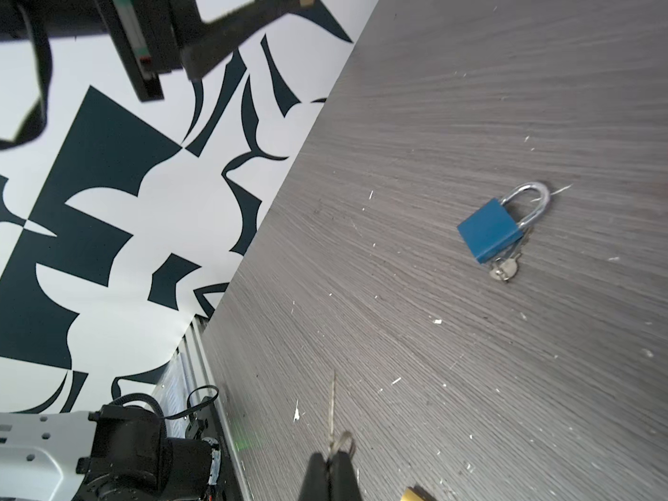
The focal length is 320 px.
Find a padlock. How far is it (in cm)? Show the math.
Position in the image: (489, 231)
Endpoints: (494, 199), (521, 236)
Apparent size = √((521 - 494)² + (236 - 199)²) = 46 px
Real size ≈ 3.5 cm
Depth = focal length × real size / apparent size = 320 × 3.5 / 46 = 24.3 cm
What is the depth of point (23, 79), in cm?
41.9
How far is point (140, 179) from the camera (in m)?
0.53
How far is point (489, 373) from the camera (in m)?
0.22
